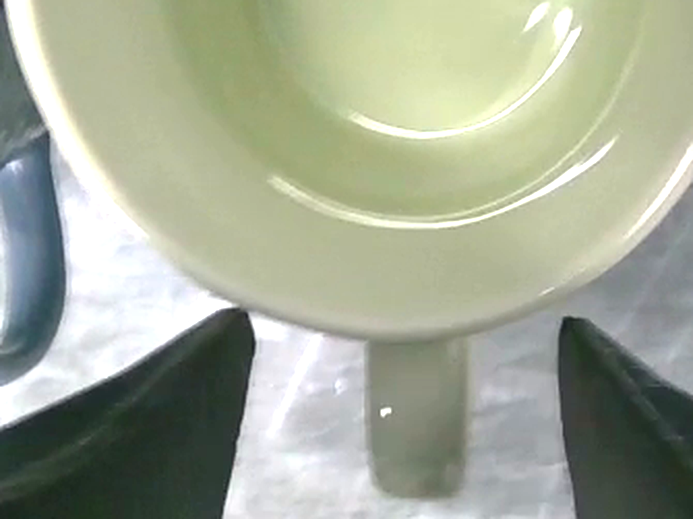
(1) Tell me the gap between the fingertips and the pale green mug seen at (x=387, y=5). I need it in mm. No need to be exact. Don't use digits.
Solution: Seventy-four millimetres
